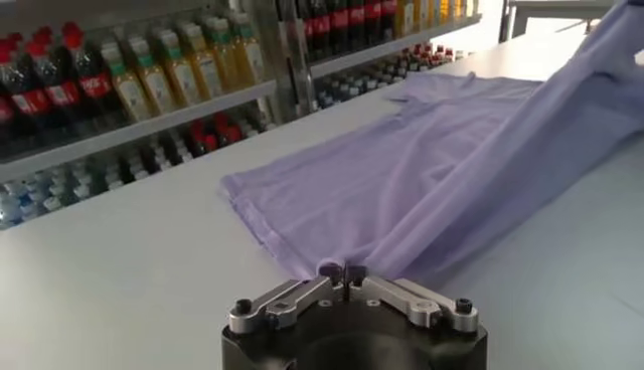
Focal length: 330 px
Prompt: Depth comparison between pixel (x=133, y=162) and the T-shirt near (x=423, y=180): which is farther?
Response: pixel (x=133, y=162)

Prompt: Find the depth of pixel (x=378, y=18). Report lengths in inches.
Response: approximately 46.2 in

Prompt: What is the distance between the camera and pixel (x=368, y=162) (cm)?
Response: approximately 45.0 cm

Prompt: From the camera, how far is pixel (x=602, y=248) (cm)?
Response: approximately 28.7 cm

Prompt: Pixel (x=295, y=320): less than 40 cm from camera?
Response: yes

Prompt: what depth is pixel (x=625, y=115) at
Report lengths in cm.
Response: approximately 40.2 cm

